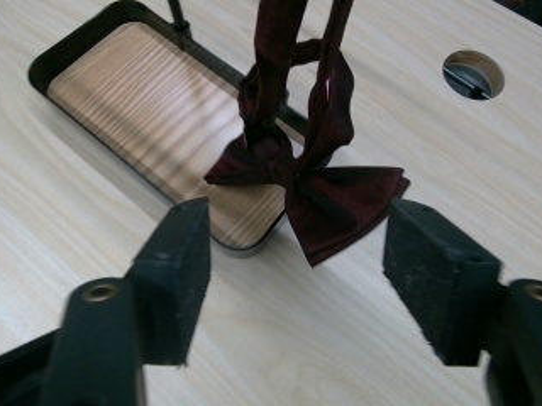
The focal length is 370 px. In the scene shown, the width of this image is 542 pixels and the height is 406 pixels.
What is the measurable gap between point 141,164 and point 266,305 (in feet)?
0.410

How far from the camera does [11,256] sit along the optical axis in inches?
9.10

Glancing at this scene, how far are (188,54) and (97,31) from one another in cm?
7.0

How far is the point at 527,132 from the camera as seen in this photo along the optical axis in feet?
0.904

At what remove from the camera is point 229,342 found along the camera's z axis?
21.8cm

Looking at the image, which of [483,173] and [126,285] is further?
[483,173]

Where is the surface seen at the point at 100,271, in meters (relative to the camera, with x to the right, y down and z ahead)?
(-0.107, 0.043, 0.230)

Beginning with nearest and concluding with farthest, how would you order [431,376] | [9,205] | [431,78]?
[431,376]
[9,205]
[431,78]

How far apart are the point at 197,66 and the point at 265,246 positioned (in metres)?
0.145

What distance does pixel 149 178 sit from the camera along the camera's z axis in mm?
245

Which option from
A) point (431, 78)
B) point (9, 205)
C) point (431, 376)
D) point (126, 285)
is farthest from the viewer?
point (431, 78)

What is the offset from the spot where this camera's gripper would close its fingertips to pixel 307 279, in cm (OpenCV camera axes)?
(1.5, 4.2, 12.0)

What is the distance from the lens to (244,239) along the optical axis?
235 millimetres

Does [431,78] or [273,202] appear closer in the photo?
[273,202]

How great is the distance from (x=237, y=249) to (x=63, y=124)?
161 mm

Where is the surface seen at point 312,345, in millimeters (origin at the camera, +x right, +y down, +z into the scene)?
(25, 85, 219)

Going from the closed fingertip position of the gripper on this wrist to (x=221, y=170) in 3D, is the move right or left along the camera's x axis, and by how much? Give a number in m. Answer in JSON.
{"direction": "left", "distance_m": 0.041}

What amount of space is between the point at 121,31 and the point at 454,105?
0.867 feet

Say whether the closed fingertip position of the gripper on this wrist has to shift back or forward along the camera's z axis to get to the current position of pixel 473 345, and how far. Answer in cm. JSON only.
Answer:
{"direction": "back", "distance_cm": 3.9}

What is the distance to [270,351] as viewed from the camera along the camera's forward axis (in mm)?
217

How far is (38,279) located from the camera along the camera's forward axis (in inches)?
8.93

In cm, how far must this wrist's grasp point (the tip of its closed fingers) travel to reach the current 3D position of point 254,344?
13.2

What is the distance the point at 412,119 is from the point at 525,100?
94mm

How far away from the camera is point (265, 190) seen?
0.247 m

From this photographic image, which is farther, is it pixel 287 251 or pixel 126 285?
pixel 287 251

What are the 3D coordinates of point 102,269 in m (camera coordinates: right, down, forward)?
(-0.106, 0.042, 0.230)

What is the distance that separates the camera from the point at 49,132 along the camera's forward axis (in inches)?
10.34
